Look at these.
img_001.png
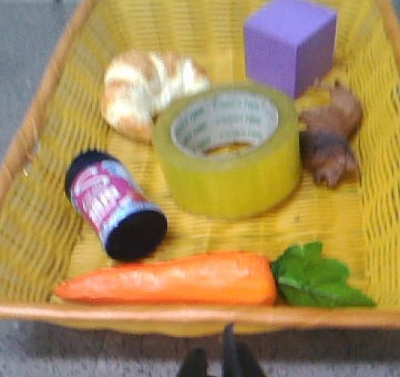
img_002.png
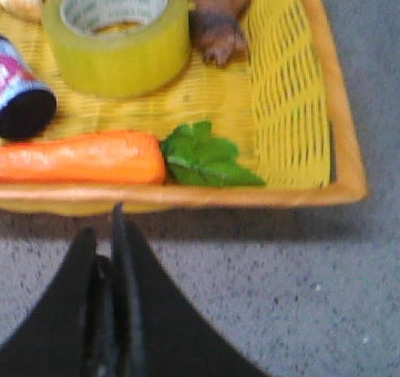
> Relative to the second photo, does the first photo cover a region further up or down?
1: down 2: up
2: up
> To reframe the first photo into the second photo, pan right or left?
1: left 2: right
2: right
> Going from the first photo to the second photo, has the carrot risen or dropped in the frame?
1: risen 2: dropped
1: risen
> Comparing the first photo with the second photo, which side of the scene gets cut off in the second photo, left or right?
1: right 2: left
2: left
